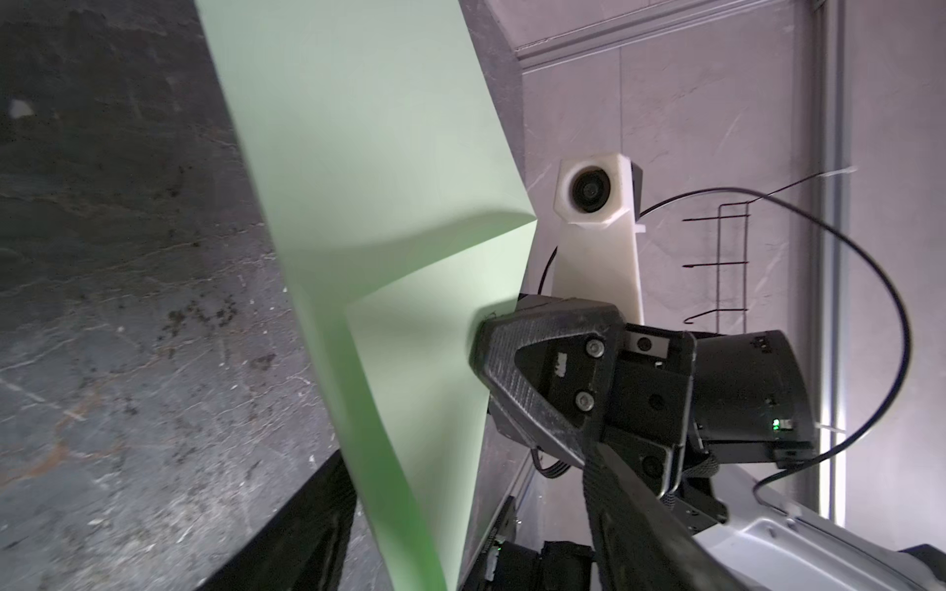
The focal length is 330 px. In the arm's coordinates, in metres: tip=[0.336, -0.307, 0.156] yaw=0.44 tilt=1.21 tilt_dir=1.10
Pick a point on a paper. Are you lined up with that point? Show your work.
Paper: pixel (383, 180)
Where the gripper would land if lowered vertically: (193, 418)
Offset right in the image ≈ -0.029 m, after correcting for the viewing angle (in raw pixels, the point is right of the landing spot)
Offset up in the image ≈ 0.072 m
Image right, in the arm's axes = (cos(yaw), sin(yaw)) = (cos(0.44), sin(0.44)) = (0.905, 0.426)
Image up, in the arm's axes = (-sin(yaw), cos(yaw)) = (-0.426, 0.905)
Move = offset right × image right + offset up × image up = -0.029 × (0.905, 0.426) + 0.072 × (-0.426, 0.905) = (-0.057, 0.053) m
Target = tip + move = (0.336, -0.307) + (-0.057, 0.053) = (0.279, -0.254) m
Length of the move = √((-0.057)² + 0.053²) = 0.078 m
Lined up (within 0.02 m)? 0.078 ≥ 0.02, so no
